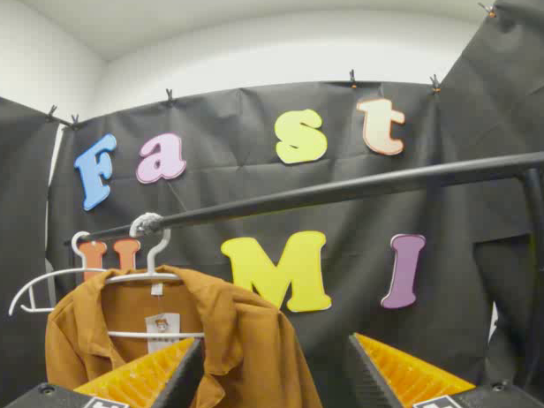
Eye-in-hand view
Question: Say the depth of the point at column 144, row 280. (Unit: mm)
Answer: 357 mm

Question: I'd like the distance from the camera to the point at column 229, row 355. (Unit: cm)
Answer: 31.1 cm

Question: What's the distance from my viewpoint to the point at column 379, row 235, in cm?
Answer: 92.5 cm

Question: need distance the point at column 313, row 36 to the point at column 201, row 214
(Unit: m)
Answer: 1.768 m

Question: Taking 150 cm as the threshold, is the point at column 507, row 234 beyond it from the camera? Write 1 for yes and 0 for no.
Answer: 0

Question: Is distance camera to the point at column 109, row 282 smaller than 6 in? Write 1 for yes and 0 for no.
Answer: 0

